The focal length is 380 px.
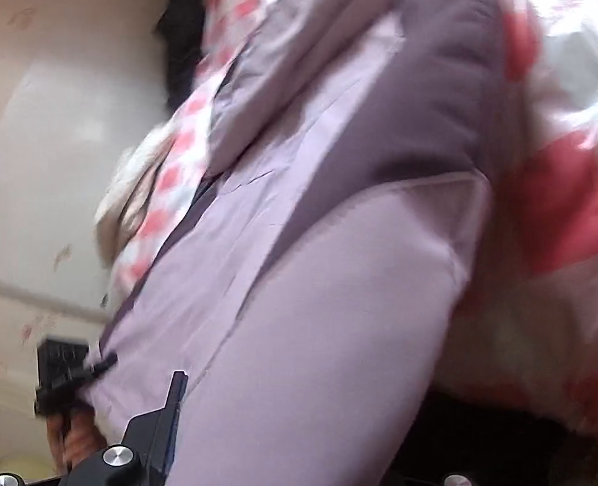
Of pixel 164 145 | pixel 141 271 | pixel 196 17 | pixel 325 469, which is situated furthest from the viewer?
pixel 196 17

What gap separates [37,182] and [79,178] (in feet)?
0.439

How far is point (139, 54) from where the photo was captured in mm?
1181

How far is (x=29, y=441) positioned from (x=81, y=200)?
0.747m

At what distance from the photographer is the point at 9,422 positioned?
756 millimetres

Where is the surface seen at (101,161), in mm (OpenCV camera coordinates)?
(-595, -267, 1045)

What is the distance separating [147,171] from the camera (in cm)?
79.3

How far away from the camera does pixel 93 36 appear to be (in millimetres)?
1106

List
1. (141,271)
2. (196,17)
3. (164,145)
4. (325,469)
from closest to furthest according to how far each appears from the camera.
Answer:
(325,469), (141,271), (164,145), (196,17)

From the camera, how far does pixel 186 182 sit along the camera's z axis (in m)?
0.730

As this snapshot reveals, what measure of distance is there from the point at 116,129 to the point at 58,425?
0.973 m

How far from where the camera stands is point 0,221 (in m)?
0.853

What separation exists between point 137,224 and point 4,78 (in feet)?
2.776

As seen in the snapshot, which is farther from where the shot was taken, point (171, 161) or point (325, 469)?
point (171, 161)

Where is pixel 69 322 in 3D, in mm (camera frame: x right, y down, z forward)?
(-640, 217, 913)

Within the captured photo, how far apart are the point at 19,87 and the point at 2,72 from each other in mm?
110

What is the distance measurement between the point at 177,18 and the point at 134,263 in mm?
806

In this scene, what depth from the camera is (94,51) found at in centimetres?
109.7

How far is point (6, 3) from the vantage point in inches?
37.37

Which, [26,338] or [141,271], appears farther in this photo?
[26,338]

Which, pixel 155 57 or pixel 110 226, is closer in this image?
pixel 110 226

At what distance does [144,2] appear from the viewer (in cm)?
124.0

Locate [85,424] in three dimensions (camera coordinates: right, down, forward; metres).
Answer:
(-0.271, 0.234, 0.395)
